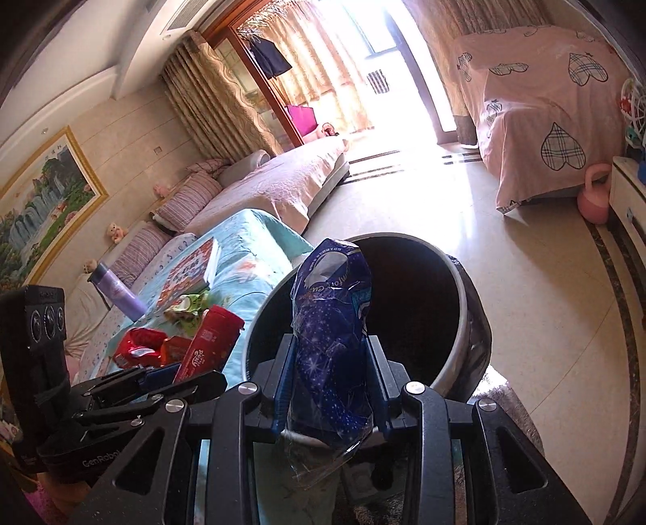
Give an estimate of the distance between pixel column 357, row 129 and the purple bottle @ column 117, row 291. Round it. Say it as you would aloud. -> One hundred thirty-nine inches
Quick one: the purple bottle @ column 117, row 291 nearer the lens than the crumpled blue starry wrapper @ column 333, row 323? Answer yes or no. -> No
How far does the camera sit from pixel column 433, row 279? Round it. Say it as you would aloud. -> Eight inches
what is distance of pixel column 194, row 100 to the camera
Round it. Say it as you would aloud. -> Seventy-six inches
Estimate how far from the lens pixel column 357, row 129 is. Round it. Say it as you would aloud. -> One hundred twenty-two inches
